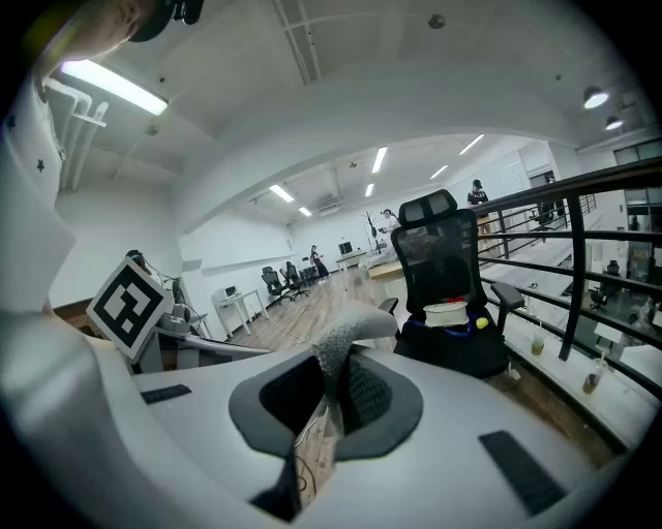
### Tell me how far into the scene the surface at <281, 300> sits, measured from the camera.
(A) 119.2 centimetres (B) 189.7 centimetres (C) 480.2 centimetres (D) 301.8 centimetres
(C)

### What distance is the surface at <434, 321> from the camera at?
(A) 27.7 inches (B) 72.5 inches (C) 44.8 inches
(A)

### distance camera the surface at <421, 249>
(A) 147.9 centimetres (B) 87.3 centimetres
(B)

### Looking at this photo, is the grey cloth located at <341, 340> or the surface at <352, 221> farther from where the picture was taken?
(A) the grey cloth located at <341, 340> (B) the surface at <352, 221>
(B)

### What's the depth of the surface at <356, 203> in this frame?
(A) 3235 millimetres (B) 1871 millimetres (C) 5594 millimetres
(C)

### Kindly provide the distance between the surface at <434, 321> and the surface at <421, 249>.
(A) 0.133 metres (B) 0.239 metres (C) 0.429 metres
(C)

